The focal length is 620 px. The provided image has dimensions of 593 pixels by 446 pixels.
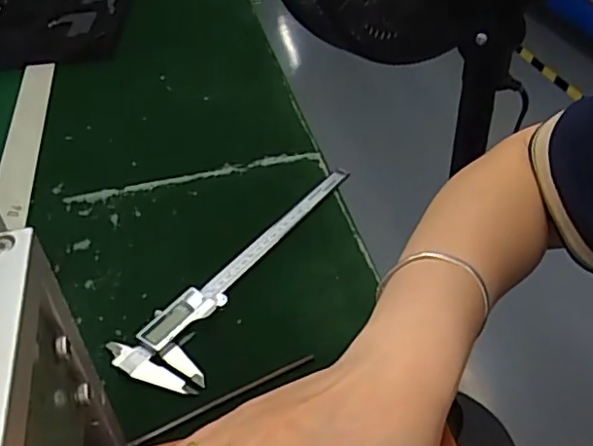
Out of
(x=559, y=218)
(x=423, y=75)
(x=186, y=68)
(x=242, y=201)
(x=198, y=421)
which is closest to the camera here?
(x=559, y=218)

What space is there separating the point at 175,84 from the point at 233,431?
2.060ft

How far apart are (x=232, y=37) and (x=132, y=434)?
59.4cm

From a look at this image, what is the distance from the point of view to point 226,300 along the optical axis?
49.1cm

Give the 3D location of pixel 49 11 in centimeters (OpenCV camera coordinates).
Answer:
(-37.8, -32.3, 94.9)

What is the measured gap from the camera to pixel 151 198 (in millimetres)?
611

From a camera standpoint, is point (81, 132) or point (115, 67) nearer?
point (81, 132)

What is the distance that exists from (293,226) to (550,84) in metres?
2.169

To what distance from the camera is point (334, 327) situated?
476 millimetres

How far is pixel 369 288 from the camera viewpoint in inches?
19.78

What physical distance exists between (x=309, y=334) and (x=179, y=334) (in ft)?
0.320

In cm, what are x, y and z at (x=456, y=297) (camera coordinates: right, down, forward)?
(7.6, 3.6, 29.7)

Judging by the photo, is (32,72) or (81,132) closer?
(81,132)

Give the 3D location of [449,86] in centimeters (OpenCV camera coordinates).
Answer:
(16.8, -15.0, 68.4)

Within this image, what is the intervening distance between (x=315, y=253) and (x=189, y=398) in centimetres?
17.1

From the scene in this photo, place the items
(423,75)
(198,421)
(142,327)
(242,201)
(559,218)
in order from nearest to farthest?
(559,218) → (198,421) → (142,327) → (242,201) → (423,75)

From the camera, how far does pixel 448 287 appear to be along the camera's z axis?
0.303m

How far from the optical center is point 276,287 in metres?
0.509

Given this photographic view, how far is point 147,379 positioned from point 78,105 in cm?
43.5

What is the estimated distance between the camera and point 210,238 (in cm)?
57.2

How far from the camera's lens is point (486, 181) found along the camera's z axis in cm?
38.4

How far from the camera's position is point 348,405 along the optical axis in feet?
0.777
